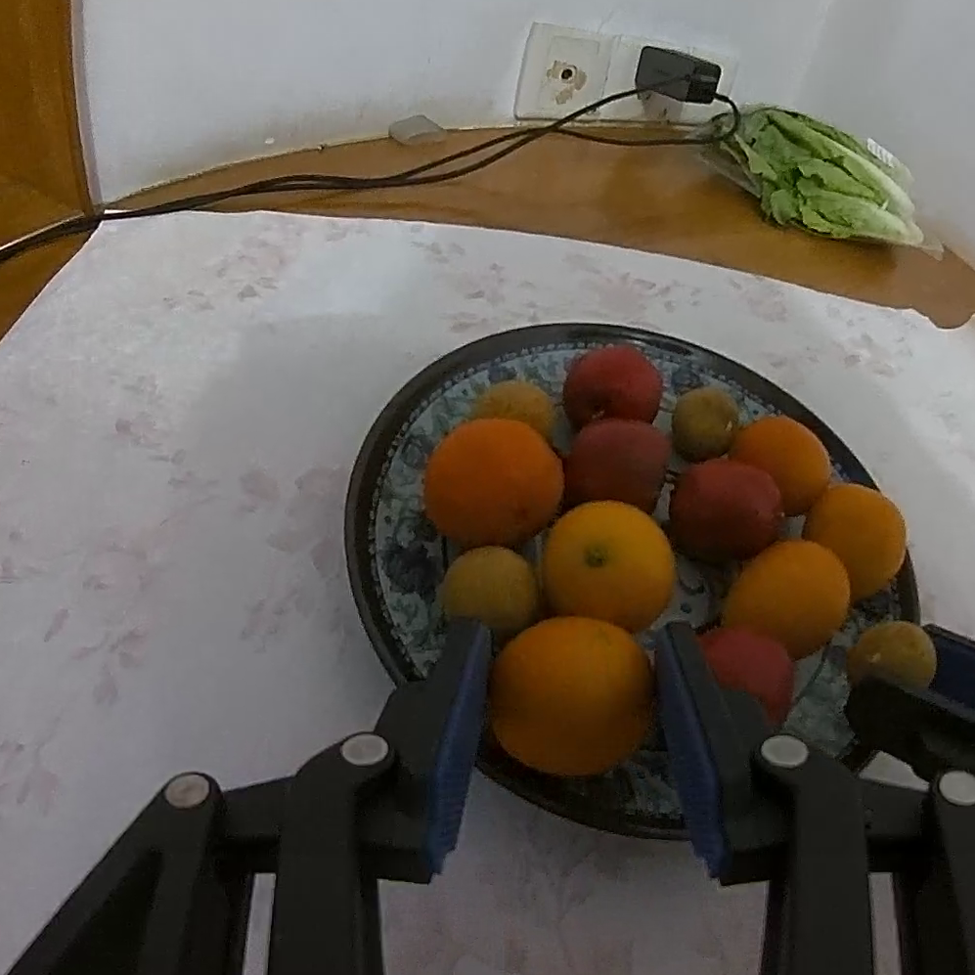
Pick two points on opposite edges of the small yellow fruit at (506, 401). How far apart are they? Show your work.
Actual size ≈ 2.3 cm
Edges: (479, 394), (554, 414)
Size in pixels = √((554 − 479)² + (414 − 394)²) = 78 px
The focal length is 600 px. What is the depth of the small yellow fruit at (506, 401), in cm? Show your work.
Depth = focal length × actual size ÷ size in pixels = 600 × 2.3 ÷ 78 = 17.7 cm
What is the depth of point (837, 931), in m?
0.044
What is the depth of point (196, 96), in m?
0.267
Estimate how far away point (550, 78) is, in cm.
41.7
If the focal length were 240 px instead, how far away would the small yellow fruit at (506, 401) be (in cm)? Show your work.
Depth = focal length × actual size ÷ size in pixels = 240 × 2.3 ÷ 78 = 7.1 cm
